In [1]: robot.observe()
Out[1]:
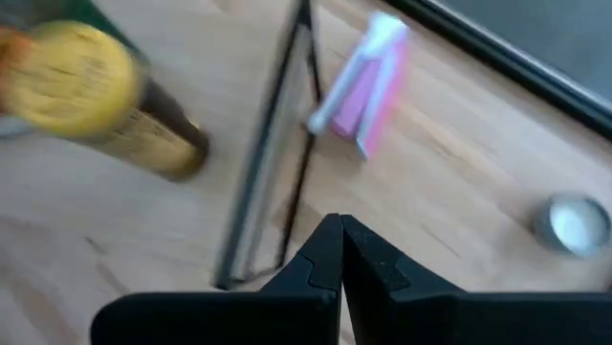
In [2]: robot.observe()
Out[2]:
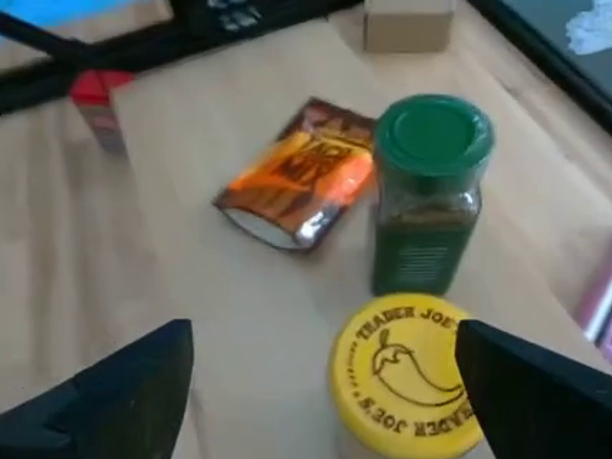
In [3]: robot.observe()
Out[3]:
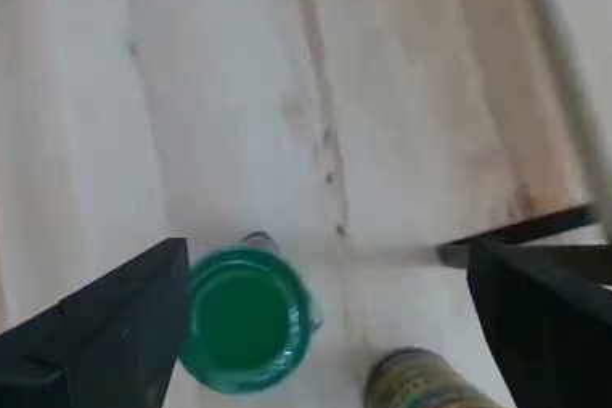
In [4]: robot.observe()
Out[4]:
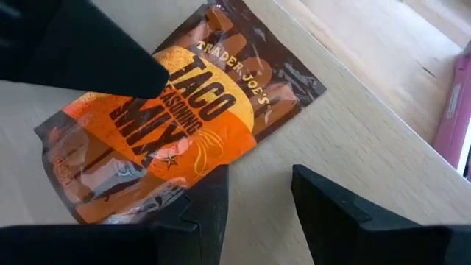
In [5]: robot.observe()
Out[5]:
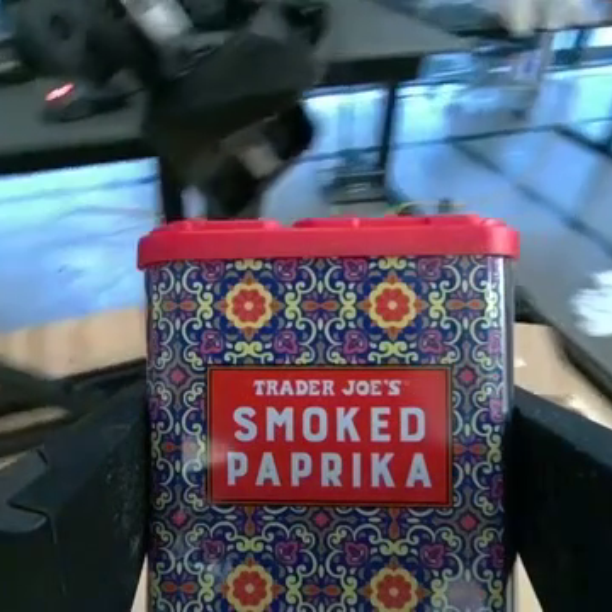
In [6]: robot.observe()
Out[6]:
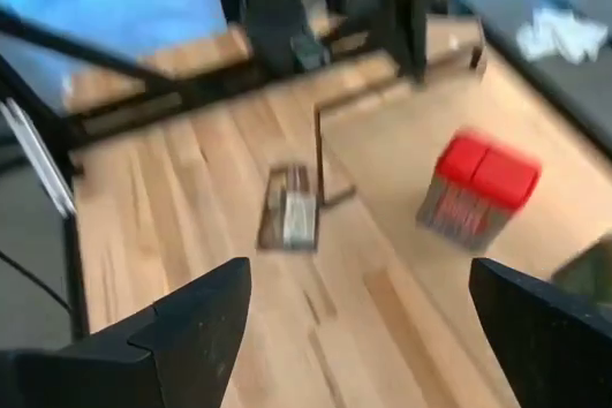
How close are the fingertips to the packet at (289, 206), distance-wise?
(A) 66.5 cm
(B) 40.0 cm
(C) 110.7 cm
(B)
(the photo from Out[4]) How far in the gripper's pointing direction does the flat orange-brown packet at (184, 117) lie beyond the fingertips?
1.0 cm
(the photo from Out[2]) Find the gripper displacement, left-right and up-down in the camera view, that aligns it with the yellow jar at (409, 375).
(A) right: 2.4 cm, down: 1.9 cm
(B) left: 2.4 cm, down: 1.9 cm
(A)
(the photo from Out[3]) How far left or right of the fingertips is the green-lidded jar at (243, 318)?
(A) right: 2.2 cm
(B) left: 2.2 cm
(B)
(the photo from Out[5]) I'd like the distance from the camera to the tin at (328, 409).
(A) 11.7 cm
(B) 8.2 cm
(B)
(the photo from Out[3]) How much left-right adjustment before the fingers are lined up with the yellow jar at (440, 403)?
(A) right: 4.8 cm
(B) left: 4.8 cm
(A)
